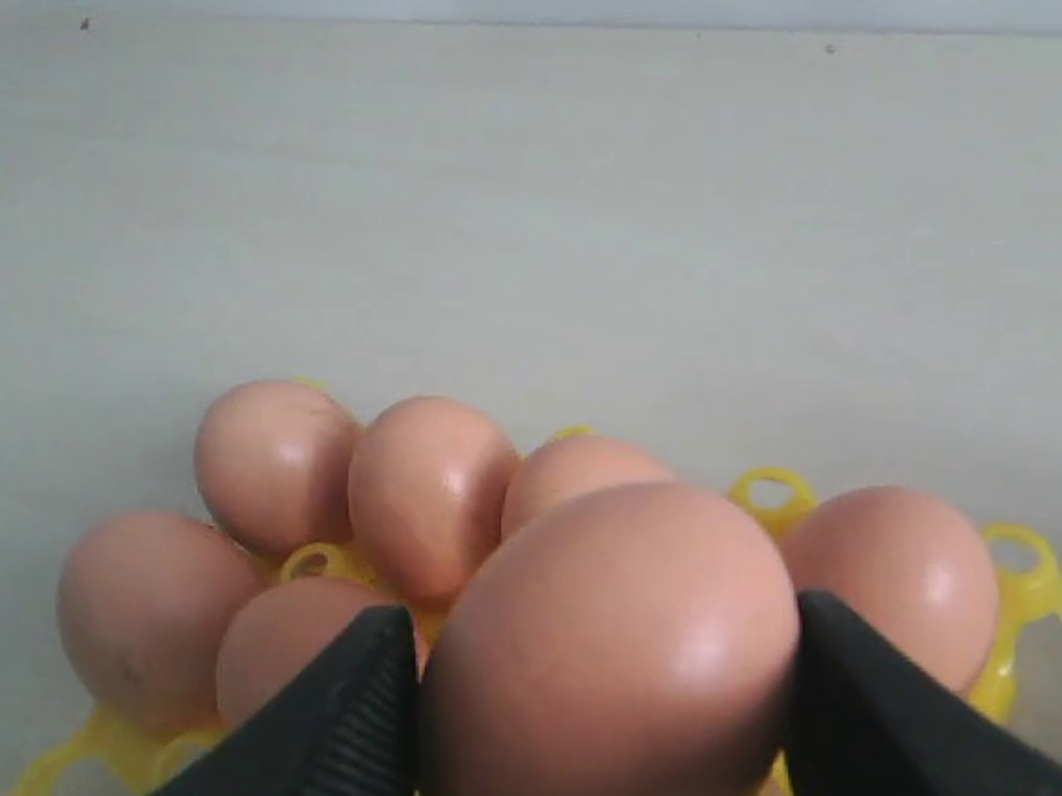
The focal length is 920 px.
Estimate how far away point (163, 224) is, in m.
0.408
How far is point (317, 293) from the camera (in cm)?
35.3
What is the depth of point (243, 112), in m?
0.446
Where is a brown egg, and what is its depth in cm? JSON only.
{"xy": [606, 681], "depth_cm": 9.3}
